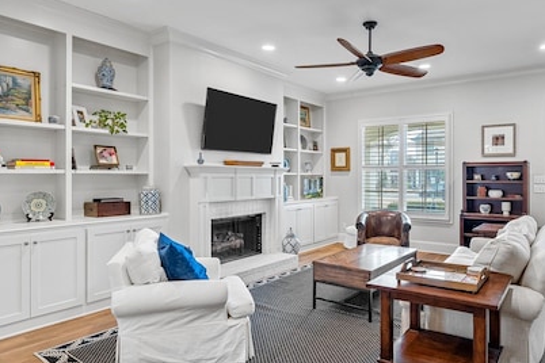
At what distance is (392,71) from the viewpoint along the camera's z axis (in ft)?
13.2

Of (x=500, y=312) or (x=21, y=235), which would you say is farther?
(x=21, y=235)

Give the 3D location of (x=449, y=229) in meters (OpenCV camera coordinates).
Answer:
(2.83, 0.76, 6.17)

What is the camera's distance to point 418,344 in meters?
2.34

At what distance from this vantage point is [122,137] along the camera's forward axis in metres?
4.71

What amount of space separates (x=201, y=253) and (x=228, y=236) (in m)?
0.74

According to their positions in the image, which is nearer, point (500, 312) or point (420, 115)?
point (500, 312)

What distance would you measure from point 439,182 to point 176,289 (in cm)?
495

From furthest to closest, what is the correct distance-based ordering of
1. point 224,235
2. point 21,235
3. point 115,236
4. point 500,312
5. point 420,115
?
point 420,115 → point 224,235 → point 115,236 → point 21,235 → point 500,312

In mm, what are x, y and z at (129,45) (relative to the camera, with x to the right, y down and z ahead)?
(-1482, -1441, 4426)

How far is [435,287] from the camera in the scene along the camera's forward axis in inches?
85.6

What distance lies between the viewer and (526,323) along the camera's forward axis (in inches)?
91.0

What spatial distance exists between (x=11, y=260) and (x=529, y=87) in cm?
641

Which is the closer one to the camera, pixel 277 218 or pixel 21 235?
pixel 21 235

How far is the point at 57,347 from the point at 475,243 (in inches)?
161

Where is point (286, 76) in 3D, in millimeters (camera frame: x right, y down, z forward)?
(243, -1613, 6173)

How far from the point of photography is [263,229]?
5695 millimetres

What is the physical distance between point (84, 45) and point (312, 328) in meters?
3.57

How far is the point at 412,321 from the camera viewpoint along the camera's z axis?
8.58ft

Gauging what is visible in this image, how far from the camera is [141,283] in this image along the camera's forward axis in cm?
271

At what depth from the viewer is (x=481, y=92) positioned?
19.2ft

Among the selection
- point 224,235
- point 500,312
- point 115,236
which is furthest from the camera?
point 224,235

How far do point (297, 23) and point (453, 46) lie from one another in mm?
1958
